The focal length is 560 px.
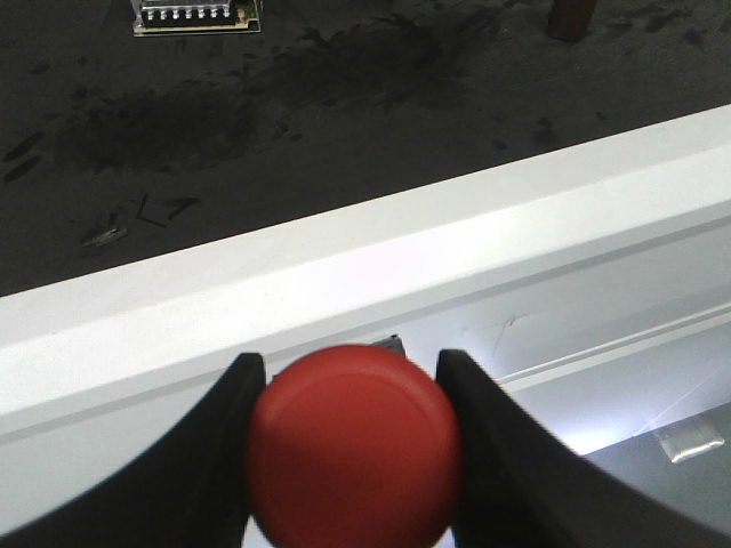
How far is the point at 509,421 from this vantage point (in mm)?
88

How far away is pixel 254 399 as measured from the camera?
10.1 cm

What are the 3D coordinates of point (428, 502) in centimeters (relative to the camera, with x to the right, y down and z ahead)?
(1.2, 4.2, 9.3)

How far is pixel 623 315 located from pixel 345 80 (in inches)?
10.93

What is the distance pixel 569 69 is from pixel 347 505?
1.249ft

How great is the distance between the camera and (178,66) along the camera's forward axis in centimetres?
41.2

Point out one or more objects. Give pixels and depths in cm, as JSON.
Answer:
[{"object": "red push-button switch", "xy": [352, 451], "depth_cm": 9.4}]

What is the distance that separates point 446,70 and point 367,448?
352 millimetres

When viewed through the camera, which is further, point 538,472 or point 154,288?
point 154,288

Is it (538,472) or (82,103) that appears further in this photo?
(82,103)

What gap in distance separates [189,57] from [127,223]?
0.507ft

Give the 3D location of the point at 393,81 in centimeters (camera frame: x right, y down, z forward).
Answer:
(2.8, -11.7, 39.6)

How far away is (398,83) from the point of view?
0.40 metres

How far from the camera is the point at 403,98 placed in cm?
38.6

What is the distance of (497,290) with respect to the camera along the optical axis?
33.1 centimetres

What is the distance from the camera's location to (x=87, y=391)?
0.25m

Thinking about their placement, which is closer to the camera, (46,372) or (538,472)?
(538,472)

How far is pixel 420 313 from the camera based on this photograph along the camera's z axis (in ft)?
1.03
